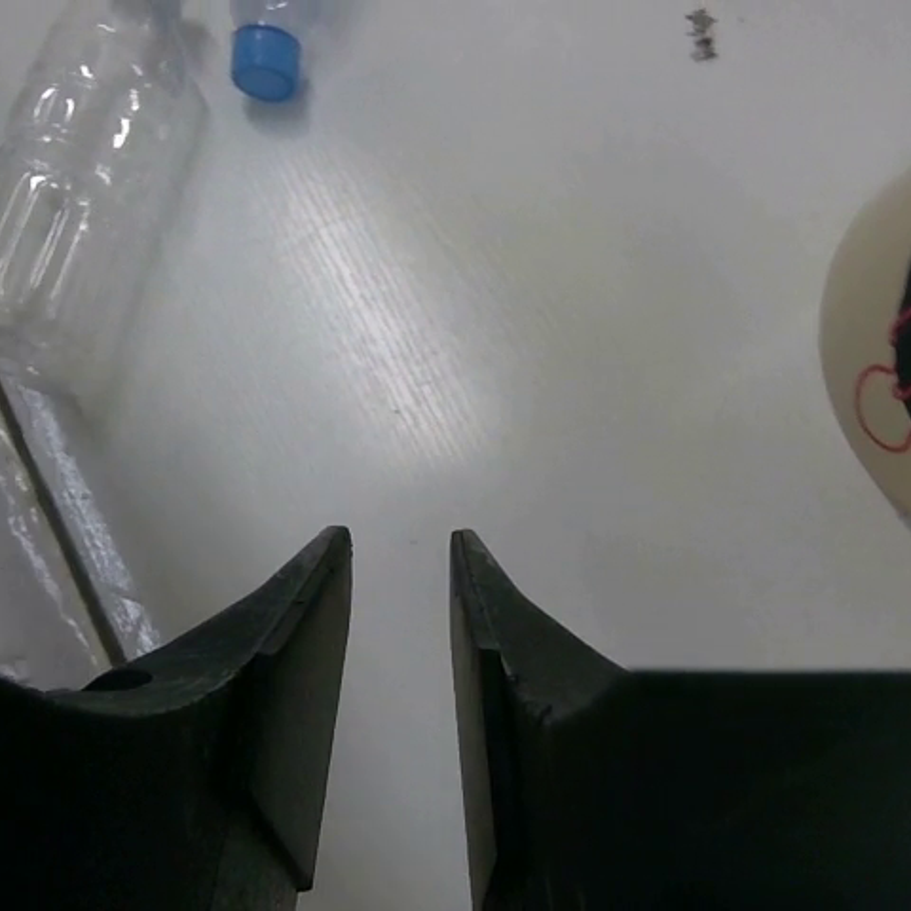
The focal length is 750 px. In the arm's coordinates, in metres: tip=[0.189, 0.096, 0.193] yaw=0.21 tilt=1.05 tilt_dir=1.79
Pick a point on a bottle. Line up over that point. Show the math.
Bottle: pixel (54, 251)
Going straight down, the gripper lands at: (423, 568)
Offset right in the image ~ -0.180 m
Offset up in the image ~ 0.151 m
Image right, in the arm's axes = (cos(yaw), sin(yaw)) = (cos(0.21), sin(0.21)) = (0.978, 0.208)
Image up, in the arm's axes = (-sin(yaw), cos(yaw)) = (-0.208, 0.978)
Move = offset right * image right + offset up * image up = -0.180 * (0.978, 0.208) + 0.151 * (-0.208, 0.978) = (-0.207, 0.110) m
New position = tip + move = (0.189, 0.096) + (-0.207, 0.110) = (-0.018, 0.206) m
Length of the move = sqrt((-0.207)**2 + 0.110**2) = 0.234 m
Lined up before the move (within 0.02 m)? 0.234 >= 0.02, so no
